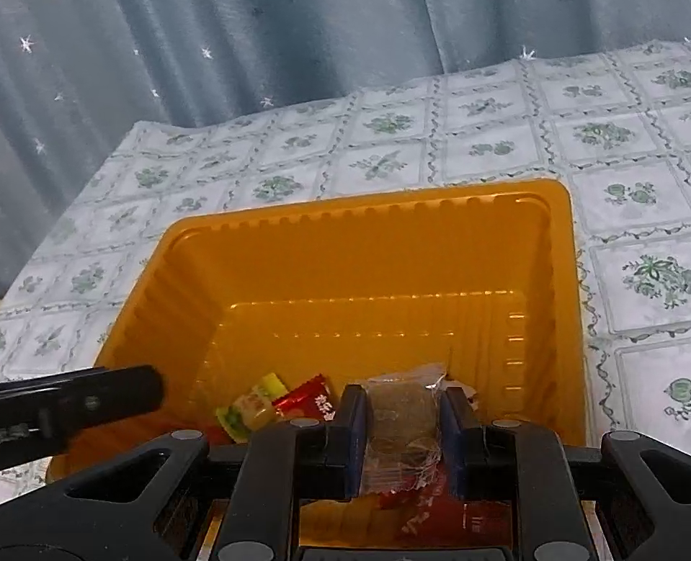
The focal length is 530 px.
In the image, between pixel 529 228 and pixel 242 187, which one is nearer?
pixel 529 228

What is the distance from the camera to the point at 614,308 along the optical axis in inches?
11.37

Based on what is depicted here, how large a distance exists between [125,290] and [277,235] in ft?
0.660

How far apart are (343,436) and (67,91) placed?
32.16 inches

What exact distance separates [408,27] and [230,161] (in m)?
0.255

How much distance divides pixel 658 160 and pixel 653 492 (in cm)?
38.2

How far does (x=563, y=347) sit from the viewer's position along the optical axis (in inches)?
8.45

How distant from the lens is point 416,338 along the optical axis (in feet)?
1.061

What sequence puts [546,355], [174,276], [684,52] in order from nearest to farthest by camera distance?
[546,355] → [174,276] → [684,52]

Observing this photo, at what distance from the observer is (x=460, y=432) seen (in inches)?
3.95

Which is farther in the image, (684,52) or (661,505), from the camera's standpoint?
(684,52)

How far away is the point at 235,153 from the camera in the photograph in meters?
0.598

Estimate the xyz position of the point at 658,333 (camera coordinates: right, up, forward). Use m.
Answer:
(0.175, -0.031, 0.267)

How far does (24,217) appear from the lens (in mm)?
904

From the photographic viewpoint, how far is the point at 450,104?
527mm

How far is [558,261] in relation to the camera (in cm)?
24.5

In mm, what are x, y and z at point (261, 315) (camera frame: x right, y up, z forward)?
(-60, -25, 382)

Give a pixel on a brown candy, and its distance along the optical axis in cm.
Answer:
(401, 410), 13.0 cm
